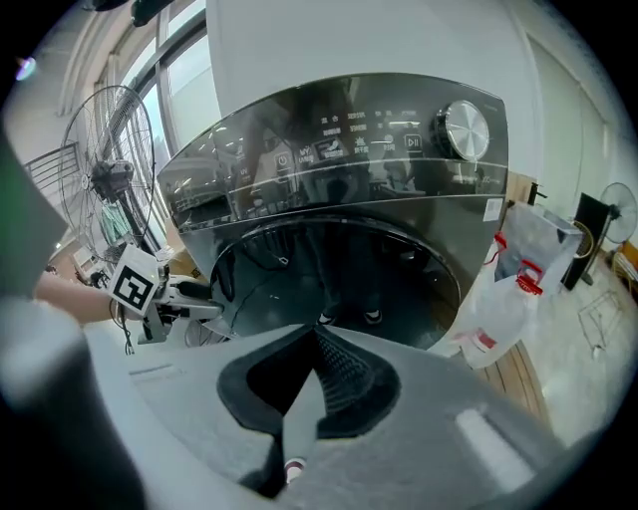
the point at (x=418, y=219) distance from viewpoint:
155 mm.
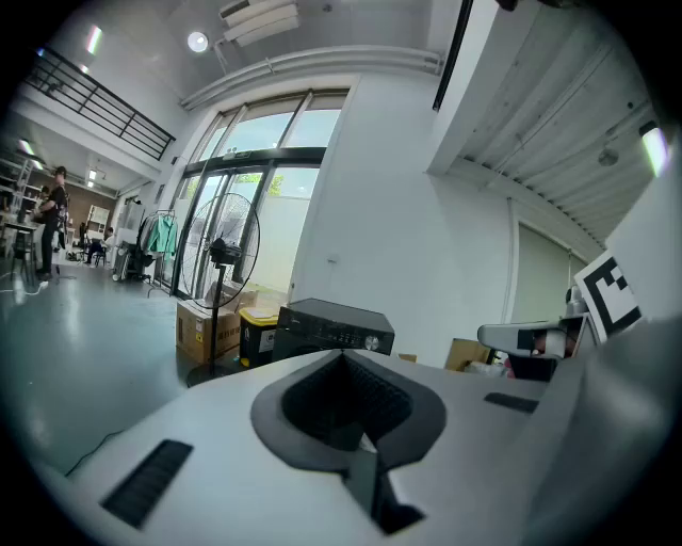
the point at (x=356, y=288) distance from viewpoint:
1480 mm.
